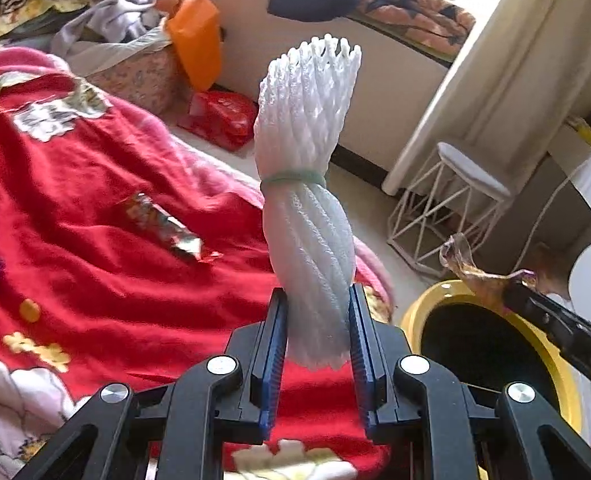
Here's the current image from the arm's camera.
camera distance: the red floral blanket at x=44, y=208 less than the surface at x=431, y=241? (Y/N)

Y.

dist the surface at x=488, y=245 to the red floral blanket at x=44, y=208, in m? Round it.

My estimate is 1.62 meters.

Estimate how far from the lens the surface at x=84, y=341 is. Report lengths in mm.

Looks like 209 millimeters.

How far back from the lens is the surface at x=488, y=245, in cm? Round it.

About 143 centimeters.

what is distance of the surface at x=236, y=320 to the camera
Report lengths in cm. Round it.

The depth is 27 centimeters.

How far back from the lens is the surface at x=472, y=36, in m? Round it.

Maybe 0.93 meters.

